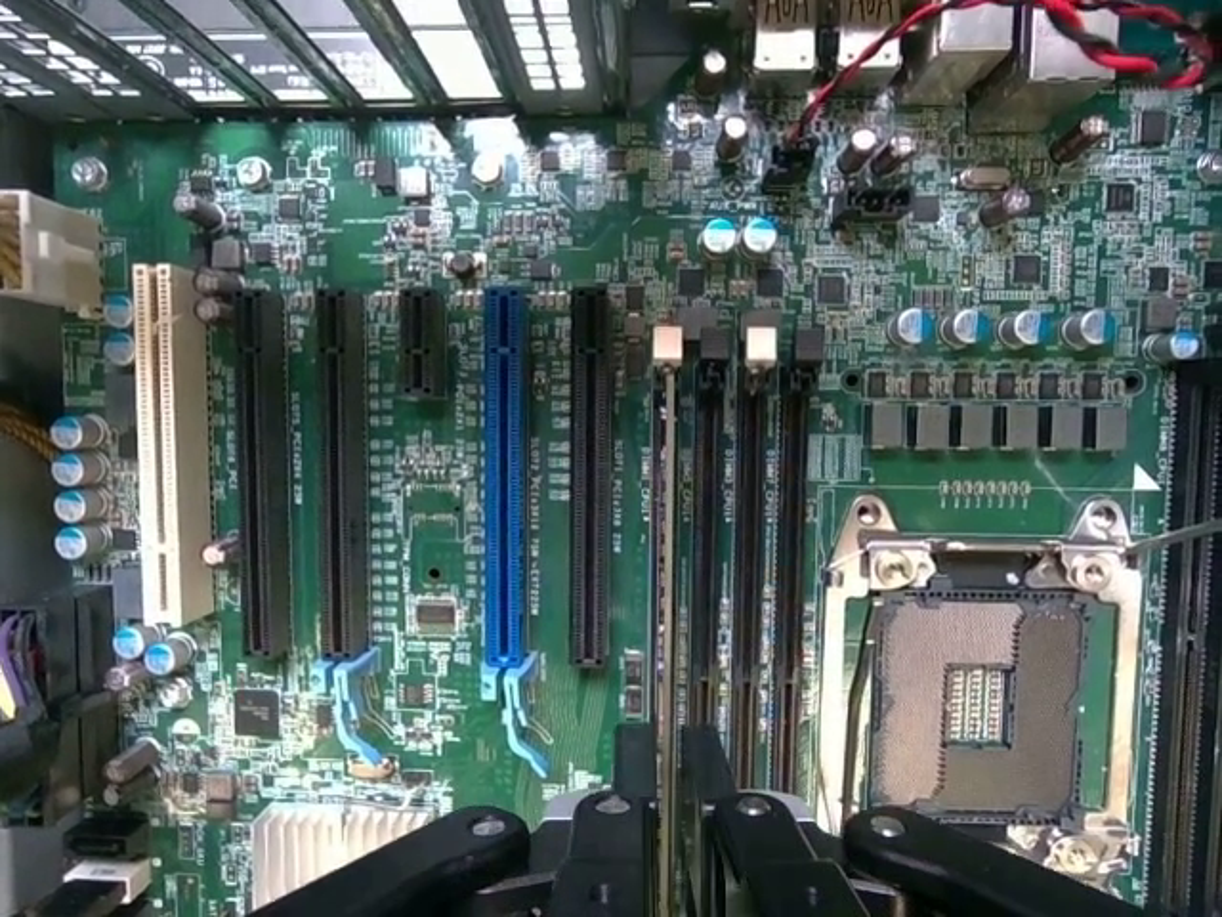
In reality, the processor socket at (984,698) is 1.9 in wide.
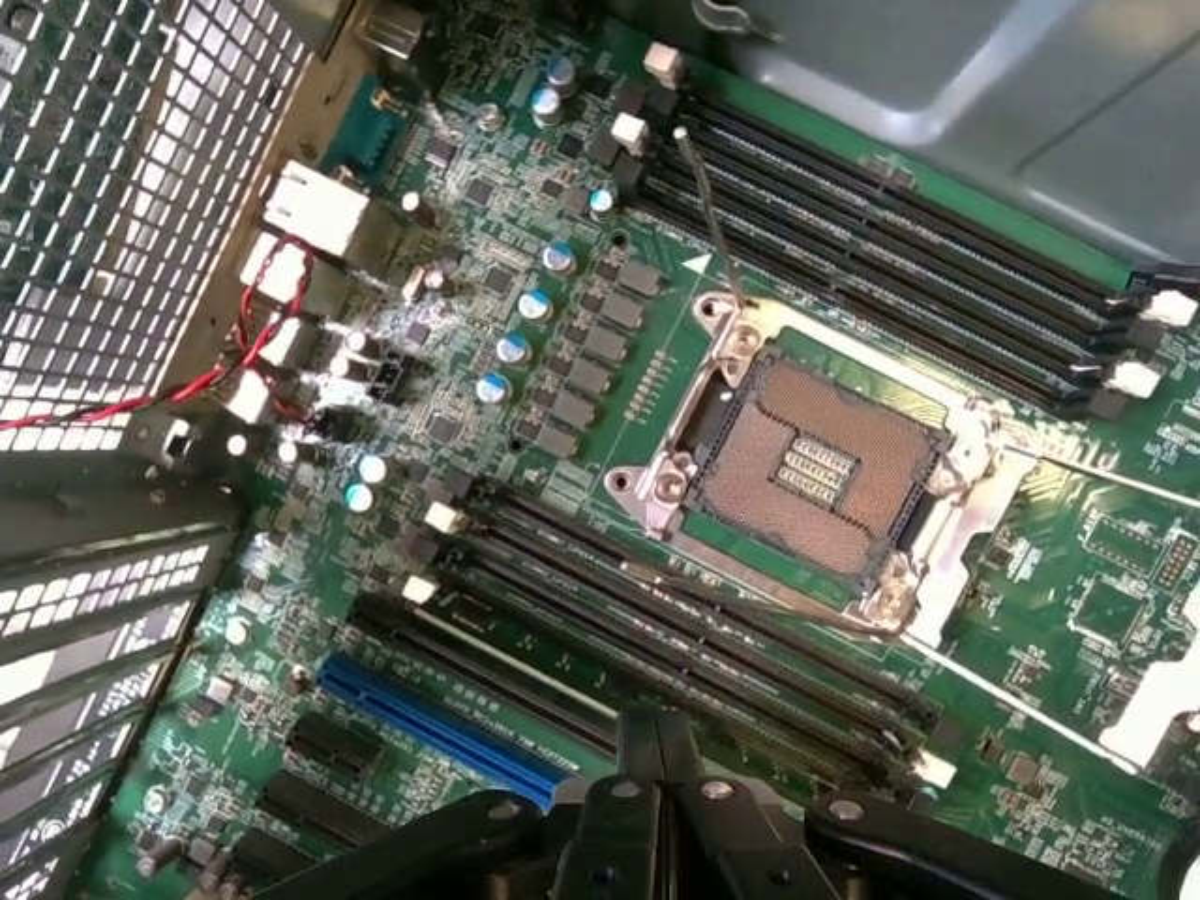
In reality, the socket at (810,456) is 2.3 in wide.
